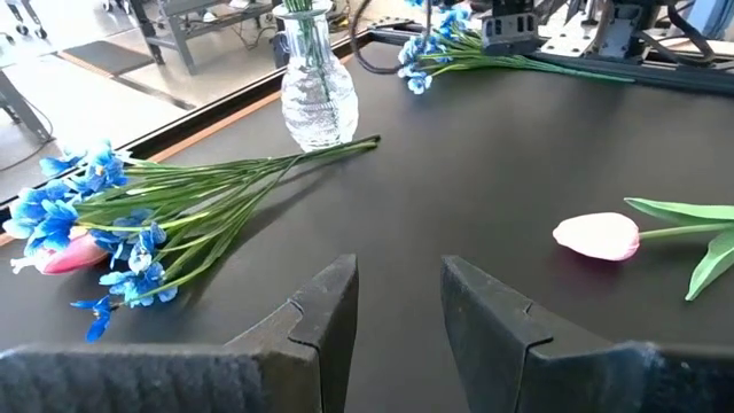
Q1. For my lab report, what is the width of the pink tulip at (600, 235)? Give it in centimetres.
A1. roughly 2.9 cm

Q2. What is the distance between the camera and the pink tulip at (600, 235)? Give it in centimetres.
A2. The depth is 23.4 cm.

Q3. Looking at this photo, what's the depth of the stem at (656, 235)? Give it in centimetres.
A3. About 24.7 cm from the camera.

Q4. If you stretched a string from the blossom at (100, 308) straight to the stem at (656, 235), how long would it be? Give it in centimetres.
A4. I get 35.4 cm.

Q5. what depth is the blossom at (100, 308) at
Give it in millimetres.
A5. Depth: 214 mm.

